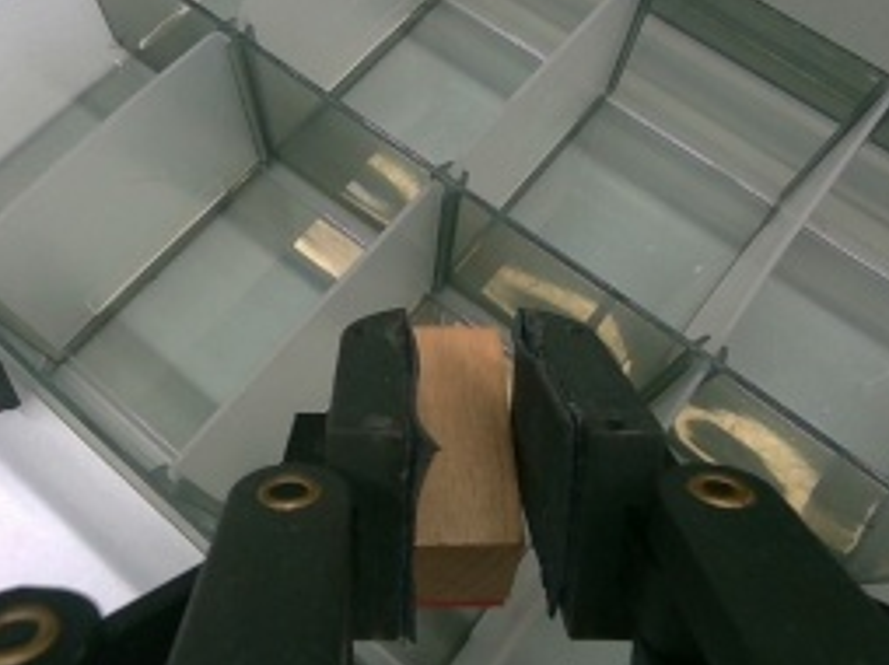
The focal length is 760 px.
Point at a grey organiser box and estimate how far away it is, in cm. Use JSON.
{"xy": [222, 127], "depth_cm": 14.8}
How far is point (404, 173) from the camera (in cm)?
13.0
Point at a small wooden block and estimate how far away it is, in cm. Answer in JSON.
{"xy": [467, 523], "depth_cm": 8.7}
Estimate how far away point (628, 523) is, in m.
0.069
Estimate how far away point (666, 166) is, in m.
0.169
